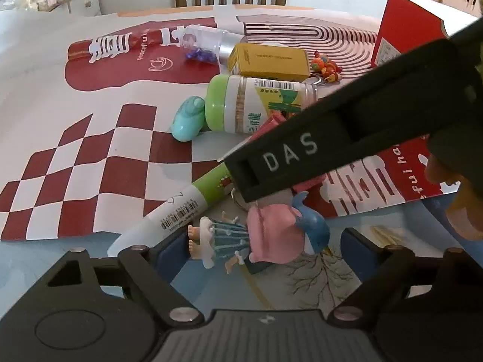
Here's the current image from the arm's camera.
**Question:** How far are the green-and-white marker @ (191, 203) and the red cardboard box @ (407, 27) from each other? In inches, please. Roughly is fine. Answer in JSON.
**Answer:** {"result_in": 11}

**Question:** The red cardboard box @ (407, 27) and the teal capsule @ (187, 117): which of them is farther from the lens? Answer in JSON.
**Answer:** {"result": "red cardboard box"}

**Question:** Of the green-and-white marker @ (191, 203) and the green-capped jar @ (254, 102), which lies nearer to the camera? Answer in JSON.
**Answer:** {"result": "green-and-white marker"}

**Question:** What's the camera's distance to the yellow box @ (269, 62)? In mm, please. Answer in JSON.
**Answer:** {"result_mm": 239}

